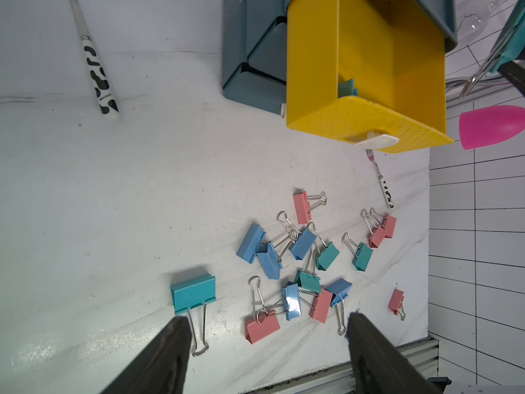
Query: If the camera rolled a full turn around its lens axis, which side of the image would the cow-pattern handle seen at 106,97 be on, left or right?
Result: left
Query: If the teal binder clip seen at 362,255 gets picked up only if it is not farther from the camera than the cow-pattern handle, does the teal binder clip seen at 362,255 get picked up?
Result: no
Query: If the wrist camera were rolled a half turn about its viewing axis before the shot, which side of the cow-pattern handle would the teal binder clip seen at 362,255 appear on, left or right?
Result: left
Query: When pixel columns are numbered from the left, which object has the smaller column index, the blue clip seen at 252,241 or the teal binder clip seen at 362,255?
Result: the blue clip
Query: In OpenGL-style texture coordinates with v = 0 at the bottom of the image, which has the smaller v, the cow-pattern handle or the blue clip seen at 252,241?
Result: the blue clip
Query: If a grayscale depth render shows close things white and distant things black, which would be whiter, the teal binder clip seen at 362,255 or the cow-pattern handle?
Result: the cow-pattern handle
